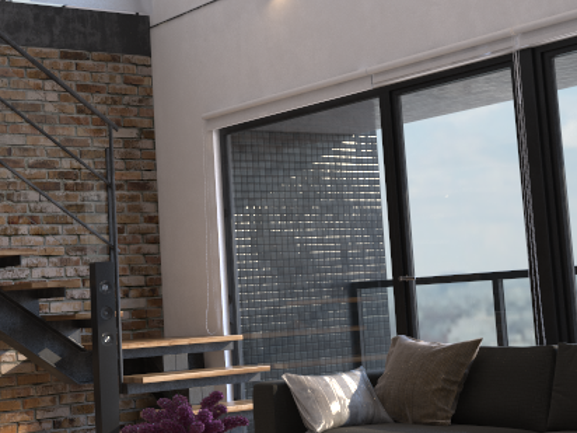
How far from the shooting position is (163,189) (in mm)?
8424

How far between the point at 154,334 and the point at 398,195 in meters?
2.42

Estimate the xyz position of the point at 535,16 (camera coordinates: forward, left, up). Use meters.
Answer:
(5.82, -1.16, 0.94)

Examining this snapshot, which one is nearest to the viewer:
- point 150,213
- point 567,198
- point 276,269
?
point 567,198

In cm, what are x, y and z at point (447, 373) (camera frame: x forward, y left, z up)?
(543, -68, -67)

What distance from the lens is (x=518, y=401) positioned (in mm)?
5240

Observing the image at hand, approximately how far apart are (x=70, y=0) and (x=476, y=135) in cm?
320

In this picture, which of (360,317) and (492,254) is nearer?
(492,254)

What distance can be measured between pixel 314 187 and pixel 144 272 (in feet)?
5.49

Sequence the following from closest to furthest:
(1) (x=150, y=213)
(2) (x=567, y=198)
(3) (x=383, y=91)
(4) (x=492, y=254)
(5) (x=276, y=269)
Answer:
1. (2) (x=567, y=198)
2. (4) (x=492, y=254)
3. (3) (x=383, y=91)
4. (5) (x=276, y=269)
5. (1) (x=150, y=213)

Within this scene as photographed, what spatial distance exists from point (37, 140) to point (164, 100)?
1662 millimetres

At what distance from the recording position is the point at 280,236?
7499mm

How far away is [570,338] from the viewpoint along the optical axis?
19.0ft

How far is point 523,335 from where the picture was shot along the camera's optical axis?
6036 mm

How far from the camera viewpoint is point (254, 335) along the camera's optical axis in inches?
304

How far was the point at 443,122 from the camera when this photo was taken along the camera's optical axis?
6.43 metres

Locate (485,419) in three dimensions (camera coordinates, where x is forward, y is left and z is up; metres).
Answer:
(5.38, -0.83, -0.85)

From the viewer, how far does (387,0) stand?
6629mm

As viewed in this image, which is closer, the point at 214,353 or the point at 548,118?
the point at 548,118

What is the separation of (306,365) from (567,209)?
6.97 feet

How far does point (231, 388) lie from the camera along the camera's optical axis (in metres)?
7.86

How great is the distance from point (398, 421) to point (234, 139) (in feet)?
9.22

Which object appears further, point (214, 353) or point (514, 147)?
point (214, 353)
